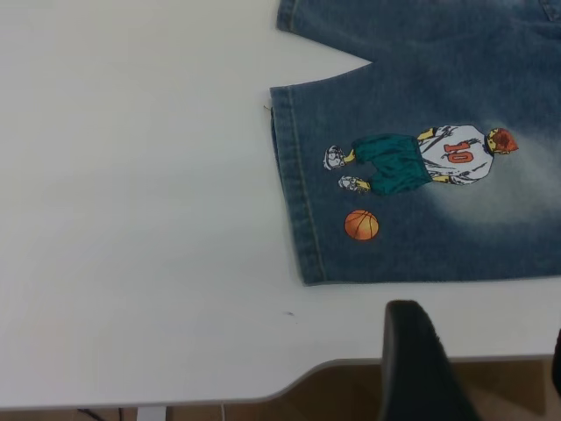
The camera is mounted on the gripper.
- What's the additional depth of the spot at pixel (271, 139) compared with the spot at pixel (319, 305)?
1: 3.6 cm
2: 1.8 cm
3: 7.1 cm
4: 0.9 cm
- 3
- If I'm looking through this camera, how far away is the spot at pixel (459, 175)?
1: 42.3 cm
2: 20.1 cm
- 1
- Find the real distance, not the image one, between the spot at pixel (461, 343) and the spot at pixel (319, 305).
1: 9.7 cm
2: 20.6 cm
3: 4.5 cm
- 1
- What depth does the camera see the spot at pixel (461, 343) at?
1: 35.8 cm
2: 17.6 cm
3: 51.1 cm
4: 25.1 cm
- 1
